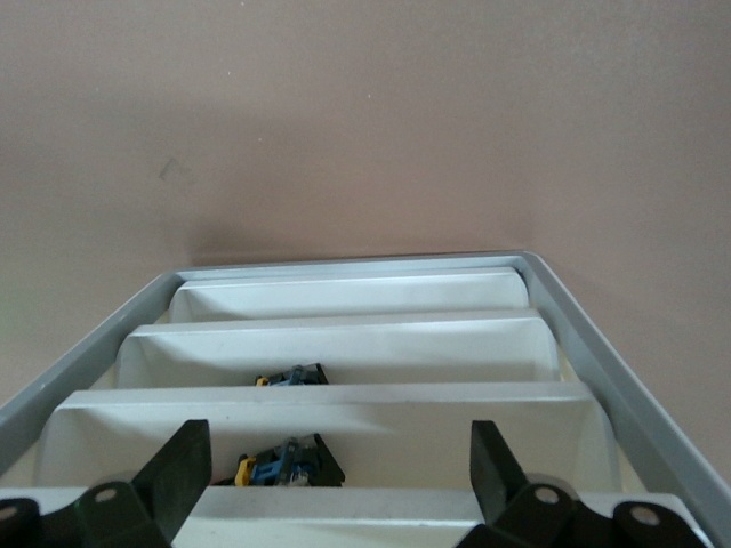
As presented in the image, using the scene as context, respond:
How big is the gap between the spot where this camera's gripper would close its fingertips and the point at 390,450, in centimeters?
5.4

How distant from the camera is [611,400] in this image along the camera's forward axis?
186 millimetres

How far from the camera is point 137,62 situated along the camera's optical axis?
0.294m

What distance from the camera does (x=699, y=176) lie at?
0.293m

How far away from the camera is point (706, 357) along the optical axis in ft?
1.144

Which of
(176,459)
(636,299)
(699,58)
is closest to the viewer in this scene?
(176,459)

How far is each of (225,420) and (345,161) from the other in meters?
0.187

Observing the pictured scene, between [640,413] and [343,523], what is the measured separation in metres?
0.120

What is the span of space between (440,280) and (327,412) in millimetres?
145

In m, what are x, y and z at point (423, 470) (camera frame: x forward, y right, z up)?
(0.214, 0.026, -0.093)

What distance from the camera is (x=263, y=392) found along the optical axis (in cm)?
21.1

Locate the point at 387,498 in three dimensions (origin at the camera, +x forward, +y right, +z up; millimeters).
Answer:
(149, 6, -74)

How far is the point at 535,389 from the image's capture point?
0.199 meters

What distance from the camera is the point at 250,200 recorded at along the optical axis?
12.92 inches

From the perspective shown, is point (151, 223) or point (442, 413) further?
point (151, 223)

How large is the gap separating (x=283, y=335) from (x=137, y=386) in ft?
0.319

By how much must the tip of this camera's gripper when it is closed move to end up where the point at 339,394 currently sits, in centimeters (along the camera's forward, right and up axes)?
(4.1, -0.3, 0.9)

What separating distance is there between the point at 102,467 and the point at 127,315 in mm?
96

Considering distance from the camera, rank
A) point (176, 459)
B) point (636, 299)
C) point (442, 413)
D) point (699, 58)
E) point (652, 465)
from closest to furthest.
point (176, 459) < point (652, 465) < point (442, 413) < point (699, 58) < point (636, 299)

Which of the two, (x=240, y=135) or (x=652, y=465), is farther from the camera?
(x=240, y=135)

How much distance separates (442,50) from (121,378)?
28.0 centimetres

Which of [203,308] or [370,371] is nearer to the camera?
[370,371]

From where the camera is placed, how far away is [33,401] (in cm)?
20.9

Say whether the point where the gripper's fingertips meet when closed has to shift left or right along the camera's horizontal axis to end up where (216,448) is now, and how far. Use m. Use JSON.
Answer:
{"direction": "left", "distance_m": 0.065}

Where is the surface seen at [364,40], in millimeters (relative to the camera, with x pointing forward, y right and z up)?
(277, -3, 150)

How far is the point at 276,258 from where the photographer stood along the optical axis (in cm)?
34.7

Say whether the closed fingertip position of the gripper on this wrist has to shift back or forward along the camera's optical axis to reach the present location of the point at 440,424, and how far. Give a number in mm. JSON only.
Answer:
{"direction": "forward", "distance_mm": 37}
